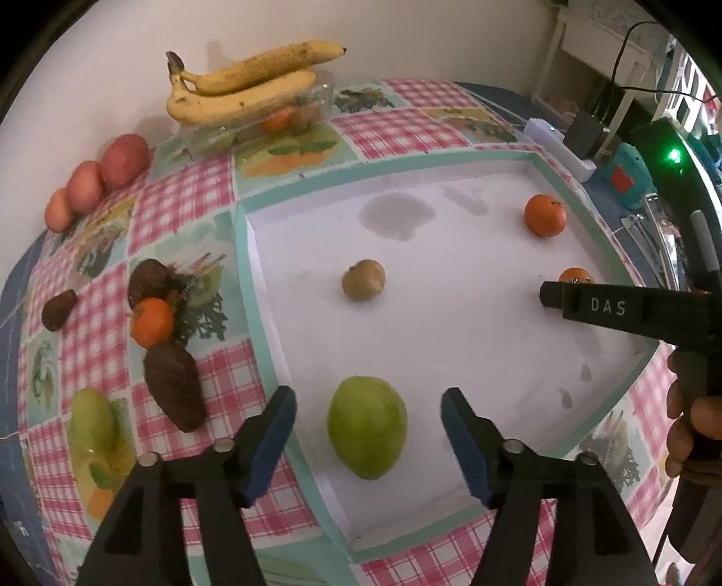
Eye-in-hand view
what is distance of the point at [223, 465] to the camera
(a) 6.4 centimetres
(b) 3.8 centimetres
(a)
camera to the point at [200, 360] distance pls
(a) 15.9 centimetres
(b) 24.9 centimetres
(a)
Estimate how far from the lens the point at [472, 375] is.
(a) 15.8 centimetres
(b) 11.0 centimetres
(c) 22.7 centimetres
(a)
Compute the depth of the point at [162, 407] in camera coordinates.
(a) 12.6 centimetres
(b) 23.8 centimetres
(a)
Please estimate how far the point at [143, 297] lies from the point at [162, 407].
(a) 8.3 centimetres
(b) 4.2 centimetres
(a)
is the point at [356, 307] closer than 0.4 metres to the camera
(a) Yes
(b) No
(a)
